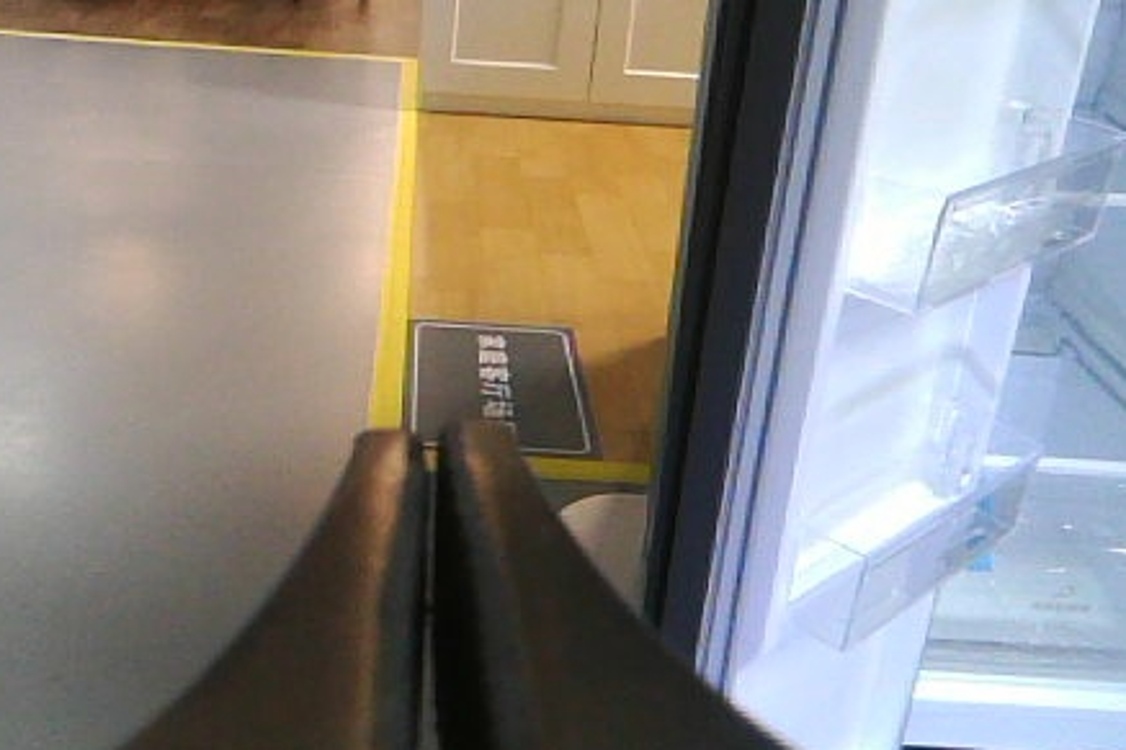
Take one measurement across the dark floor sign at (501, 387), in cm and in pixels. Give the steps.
Physical size ~ 29.3 cm
Opposite edges: (409, 382), (587, 393)
Apparent size = sqrt((587 - 409)**2 + (393 - 382)**2) = 178 px
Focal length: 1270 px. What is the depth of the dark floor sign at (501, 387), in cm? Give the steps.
Depth = focal length * physical size / apparent size = 1270 * 29.3 / 178 = 209.1 cm
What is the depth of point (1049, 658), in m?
1.38
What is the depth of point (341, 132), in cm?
332.2
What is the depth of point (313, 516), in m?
1.72
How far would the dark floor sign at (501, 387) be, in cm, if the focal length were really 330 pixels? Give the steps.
Depth = focal length * physical size / apparent size = 330 * 29.3 / 178 = 54.3 cm
